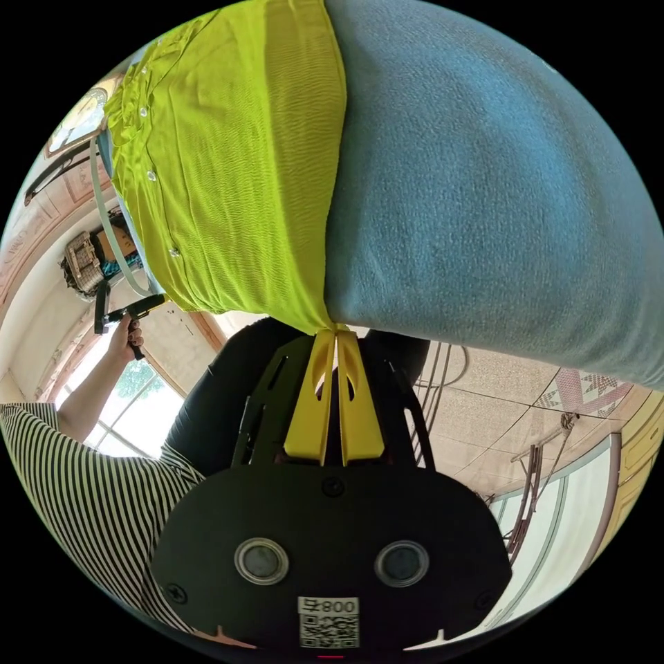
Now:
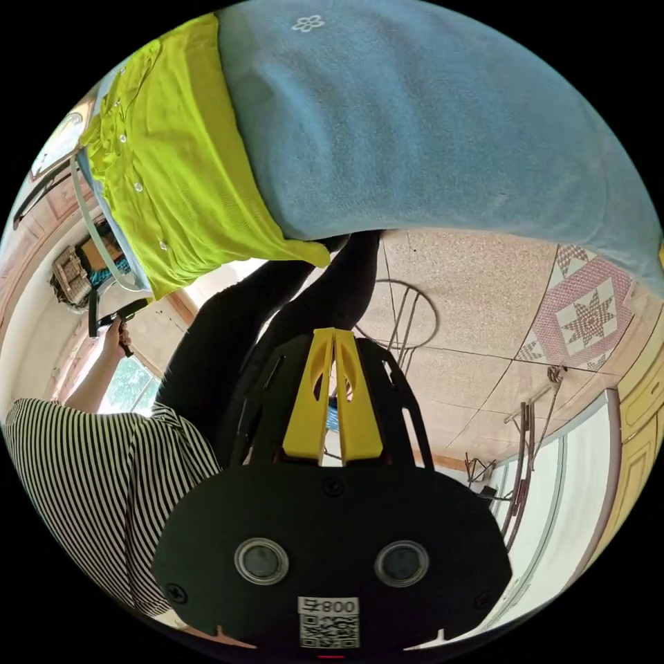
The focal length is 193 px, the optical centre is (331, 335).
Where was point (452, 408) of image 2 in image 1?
[463, 445]
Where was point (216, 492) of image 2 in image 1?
on the gripper
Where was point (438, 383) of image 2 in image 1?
[454, 421]
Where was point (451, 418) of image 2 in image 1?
[459, 454]
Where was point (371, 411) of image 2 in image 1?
on the gripper
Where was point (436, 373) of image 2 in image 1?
[454, 412]
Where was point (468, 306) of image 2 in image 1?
[499, 353]
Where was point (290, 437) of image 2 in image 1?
on the gripper
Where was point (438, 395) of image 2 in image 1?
[452, 432]
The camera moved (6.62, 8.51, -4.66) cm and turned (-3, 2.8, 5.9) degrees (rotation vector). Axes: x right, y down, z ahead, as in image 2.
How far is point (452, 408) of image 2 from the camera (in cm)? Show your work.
Match in image 1: (463, 445)
Lens distortion: too large to triangulate
Estimated depth ≈ 108.5 cm
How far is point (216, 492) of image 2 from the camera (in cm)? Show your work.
Match in image 1: it moves with the camera, so can't triangulate
Estimated depth ≈ 3.9 cm
